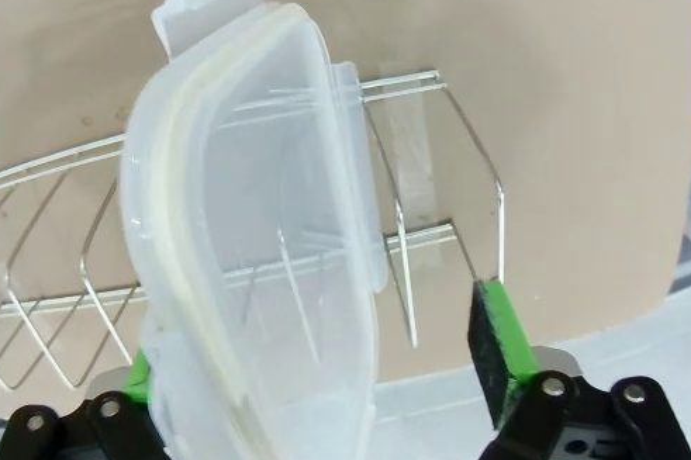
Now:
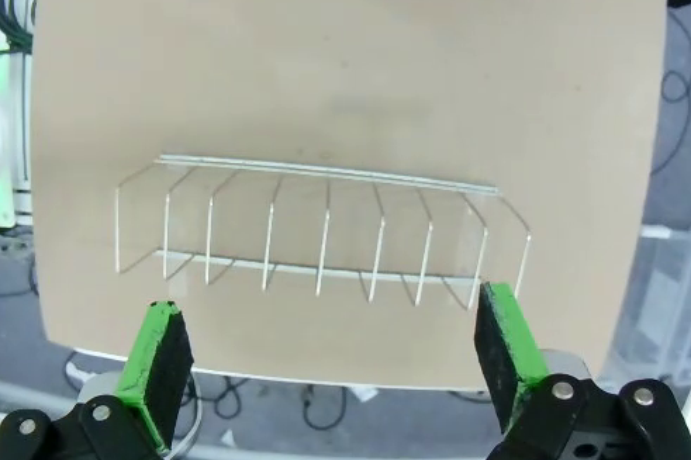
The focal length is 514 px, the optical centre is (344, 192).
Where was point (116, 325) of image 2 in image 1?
[19, 392]
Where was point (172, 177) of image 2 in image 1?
out of view
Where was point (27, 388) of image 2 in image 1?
hidden
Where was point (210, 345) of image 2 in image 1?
hidden
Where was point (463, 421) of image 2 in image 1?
hidden
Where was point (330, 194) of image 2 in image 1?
hidden
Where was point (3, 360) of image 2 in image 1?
hidden
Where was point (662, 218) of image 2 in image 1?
hidden
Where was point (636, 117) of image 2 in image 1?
out of view
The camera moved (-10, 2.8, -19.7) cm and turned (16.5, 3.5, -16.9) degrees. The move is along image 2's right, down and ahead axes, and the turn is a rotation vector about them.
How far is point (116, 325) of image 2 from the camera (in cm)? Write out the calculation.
In image 1: (19, 392)
Lens distortion: too large to triangulate
Estimated depth ≈ 46.5 cm
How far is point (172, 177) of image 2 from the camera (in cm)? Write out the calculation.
In image 1: out of view, so can't triangulate
Estimated depth ≈ 43.4 cm
